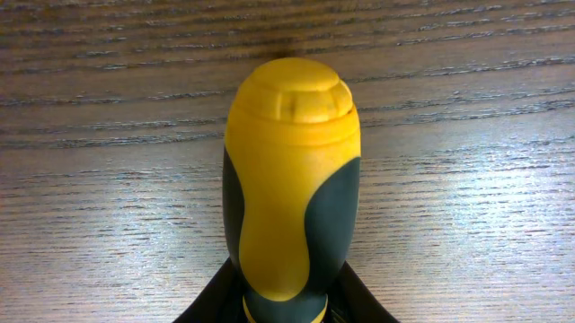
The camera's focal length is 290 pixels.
Question: Please tell me the depth of the point at <92, 210> as seen from the camera.
a: 8.7 centimetres
b: 5.4 centimetres
Answer: a: 8.7 centimetres

Question: How much distance separates the camera from the point at <84, 80>?
a: 4.6 centimetres
b: 7.0 centimetres
Answer: b: 7.0 centimetres

Question: In the actual world, the point at <75, 113> is how far from the point at <306, 34>?
a: 16.2 centimetres
b: 6.1 centimetres
c: 10.0 centimetres
d: 26.4 centimetres
Answer: b: 6.1 centimetres

Question: Tell me the distance between the point at <147, 89> and the point at <429, 19>.
a: 6.7 centimetres
b: 22.0 centimetres
c: 12.2 centimetres
Answer: a: 6.7 centimetres

Question: Give me the range from the camera to the point at <75, 113>.
a: 4.5 centimetres
b: 7.3 centimetres
c: 11.9 centimetres
Answer: b: 7.3 centimetres

Question: depth of the point at <306, 34>
a: 3.1 centimetres
b: 6.5 centimetres
Answer: b: 6.5 centimetres

